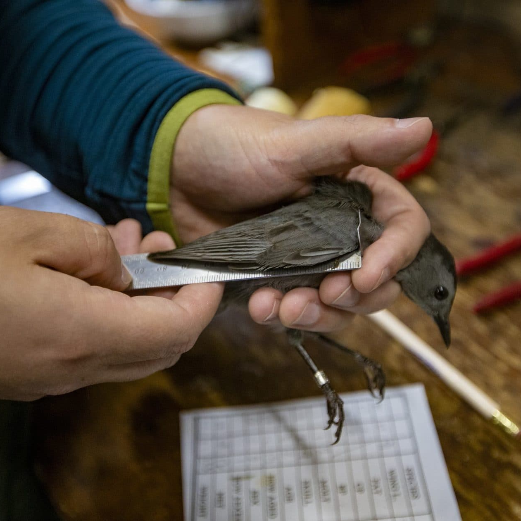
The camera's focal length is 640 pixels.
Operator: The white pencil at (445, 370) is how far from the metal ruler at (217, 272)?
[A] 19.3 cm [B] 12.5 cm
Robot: [B] 12.5 cm
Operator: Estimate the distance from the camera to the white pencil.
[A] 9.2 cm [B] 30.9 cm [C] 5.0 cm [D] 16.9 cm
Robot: [B] 30.9 cm
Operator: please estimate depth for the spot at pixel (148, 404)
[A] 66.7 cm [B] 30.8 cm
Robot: [B] 30.8 cm
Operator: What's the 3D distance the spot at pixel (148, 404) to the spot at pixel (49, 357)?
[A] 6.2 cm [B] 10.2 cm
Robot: [B] 10.2 cm
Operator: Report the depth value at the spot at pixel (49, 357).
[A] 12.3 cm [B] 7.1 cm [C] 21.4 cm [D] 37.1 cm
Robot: [C] 21.4 cm
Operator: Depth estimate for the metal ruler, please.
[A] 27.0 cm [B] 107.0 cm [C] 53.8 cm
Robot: [A] 27.0 cm
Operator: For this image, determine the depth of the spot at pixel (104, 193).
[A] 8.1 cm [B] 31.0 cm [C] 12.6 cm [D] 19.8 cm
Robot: [B] 31.0 cm
